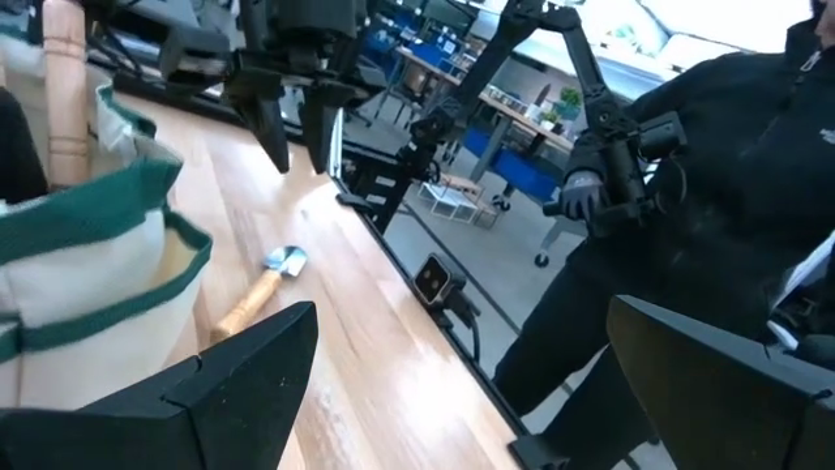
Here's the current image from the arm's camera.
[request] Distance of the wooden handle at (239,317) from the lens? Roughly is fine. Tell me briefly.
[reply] It's about 30 cm away.
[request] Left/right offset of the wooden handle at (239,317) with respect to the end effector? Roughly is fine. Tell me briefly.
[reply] Just about 14 cm left.
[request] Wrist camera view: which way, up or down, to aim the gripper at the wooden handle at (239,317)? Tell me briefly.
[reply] Go down.
